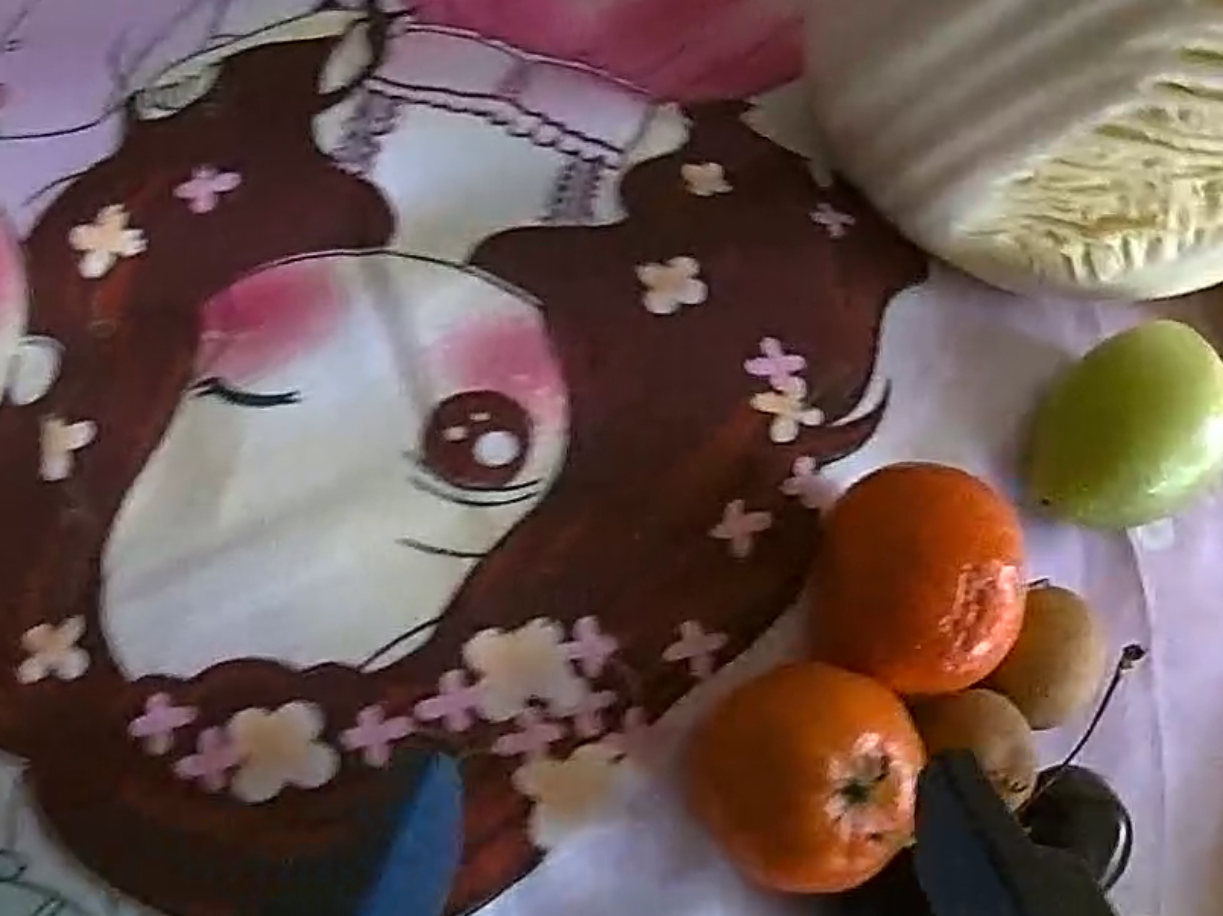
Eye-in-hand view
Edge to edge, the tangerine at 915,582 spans thirty-six millimetres.
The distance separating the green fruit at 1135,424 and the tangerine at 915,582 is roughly sixty-six millimetres.
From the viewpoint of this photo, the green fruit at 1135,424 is one hundred sixty-eight millimetres away.
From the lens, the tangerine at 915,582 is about one hundred forty-two millimetres away.
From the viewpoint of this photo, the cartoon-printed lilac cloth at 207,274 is one hundred fifty-two millimetres away.
